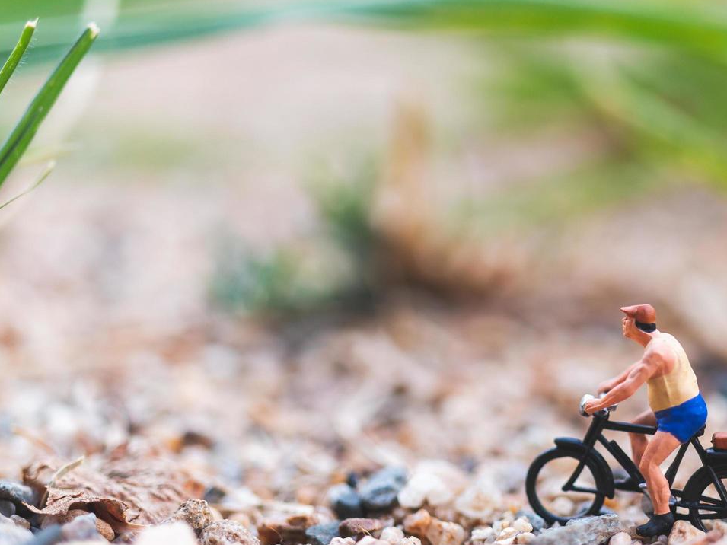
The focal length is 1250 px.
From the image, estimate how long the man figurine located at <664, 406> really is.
19mm.
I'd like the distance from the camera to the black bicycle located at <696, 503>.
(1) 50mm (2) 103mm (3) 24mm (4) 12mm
2
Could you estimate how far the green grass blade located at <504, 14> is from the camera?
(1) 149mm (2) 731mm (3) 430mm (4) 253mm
1
